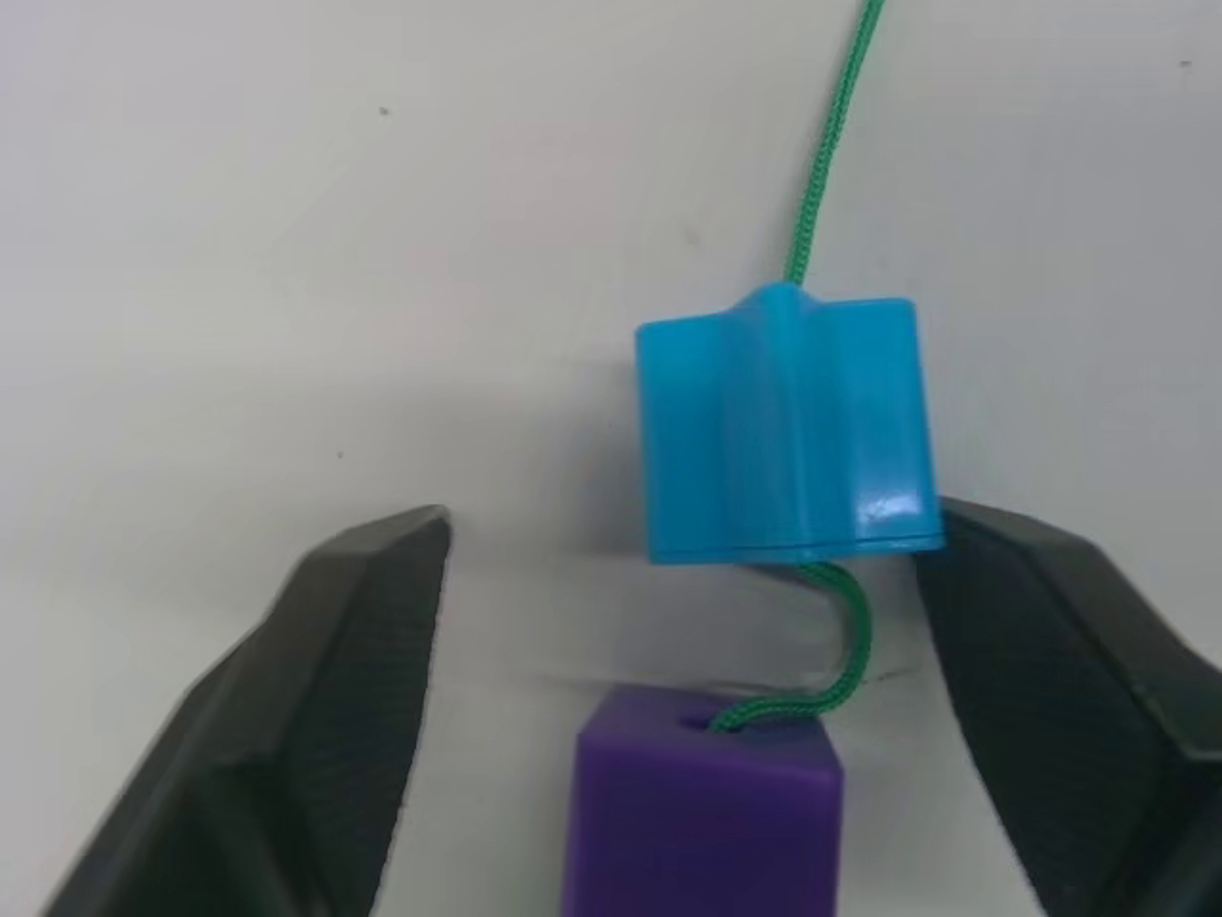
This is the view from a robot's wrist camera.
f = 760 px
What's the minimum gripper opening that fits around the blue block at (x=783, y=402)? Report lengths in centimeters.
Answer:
2.9cm
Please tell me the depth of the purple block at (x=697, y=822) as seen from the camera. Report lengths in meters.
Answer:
0.077m
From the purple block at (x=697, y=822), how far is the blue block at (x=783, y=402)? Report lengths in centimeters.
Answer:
4.4cm
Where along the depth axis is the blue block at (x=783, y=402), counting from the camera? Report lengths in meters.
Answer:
0.073m
